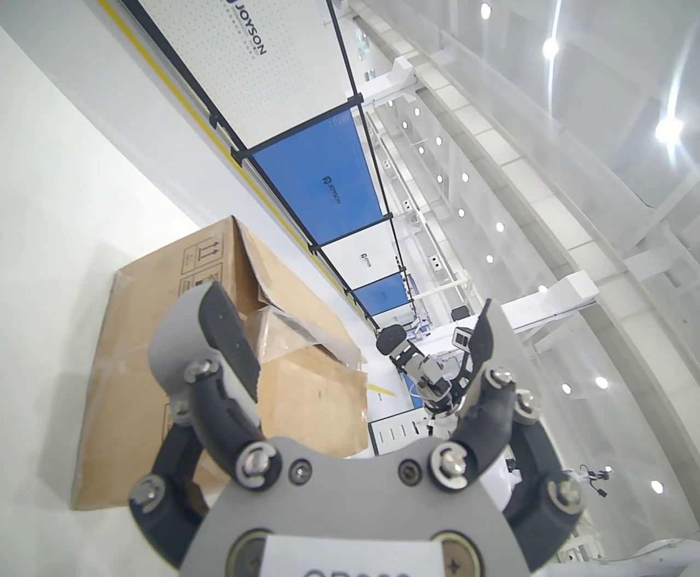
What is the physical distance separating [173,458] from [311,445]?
212 millimetres

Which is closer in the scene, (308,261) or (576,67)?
(308,261)

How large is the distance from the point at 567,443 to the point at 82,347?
30.909 feet

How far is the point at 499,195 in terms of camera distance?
7752 mm

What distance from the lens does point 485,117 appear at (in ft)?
24.627

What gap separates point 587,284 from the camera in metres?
5.682

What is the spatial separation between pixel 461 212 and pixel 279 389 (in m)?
9.676

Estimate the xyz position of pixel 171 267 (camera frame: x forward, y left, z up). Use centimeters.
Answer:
(25.9, 18.8, 2.2)

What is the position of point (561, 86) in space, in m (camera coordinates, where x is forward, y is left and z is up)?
(5.364, -4.554, 4.533)

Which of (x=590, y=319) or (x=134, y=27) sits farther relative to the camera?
(x=590, y=319)

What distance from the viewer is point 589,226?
6184 millimetres

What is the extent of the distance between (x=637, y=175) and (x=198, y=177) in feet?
25.590

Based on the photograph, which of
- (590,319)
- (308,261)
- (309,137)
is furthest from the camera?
(590,319)

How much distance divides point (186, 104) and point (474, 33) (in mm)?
8555

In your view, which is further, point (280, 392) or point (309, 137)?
point (309, 137)

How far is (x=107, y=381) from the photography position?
0.216 m

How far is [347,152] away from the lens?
7.897ft

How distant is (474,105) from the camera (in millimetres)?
7635

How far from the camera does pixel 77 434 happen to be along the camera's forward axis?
0.658 ft

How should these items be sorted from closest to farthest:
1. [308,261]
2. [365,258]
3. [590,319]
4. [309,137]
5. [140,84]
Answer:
[140,84] < [309,137] < [308,261] < [365,258] < [590,319]

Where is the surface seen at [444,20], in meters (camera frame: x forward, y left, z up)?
(7.053, -2.541, 7.821)

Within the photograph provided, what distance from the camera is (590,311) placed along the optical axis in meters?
6.161

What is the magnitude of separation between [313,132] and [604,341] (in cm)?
772.4
